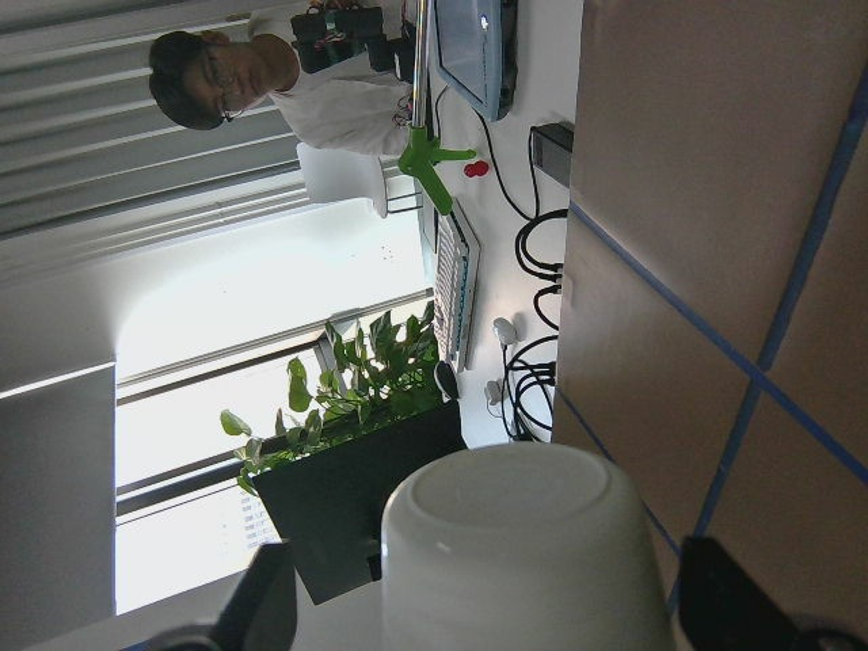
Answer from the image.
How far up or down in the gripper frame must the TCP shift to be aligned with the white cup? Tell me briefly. Just 2.2 cm up.
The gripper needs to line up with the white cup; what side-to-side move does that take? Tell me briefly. Something like 0.3 cm right.
